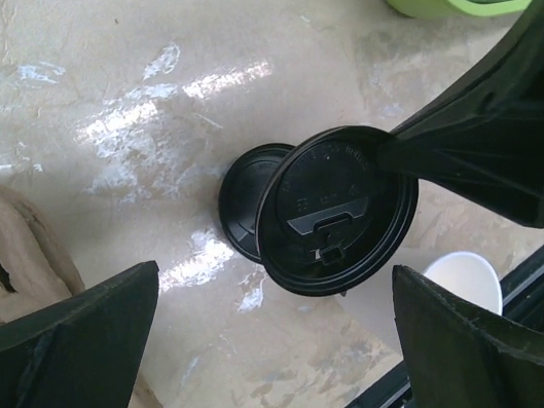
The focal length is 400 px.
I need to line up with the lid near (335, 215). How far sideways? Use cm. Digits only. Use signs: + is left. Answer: -3.0
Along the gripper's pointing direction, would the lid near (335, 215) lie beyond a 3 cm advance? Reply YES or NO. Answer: YES
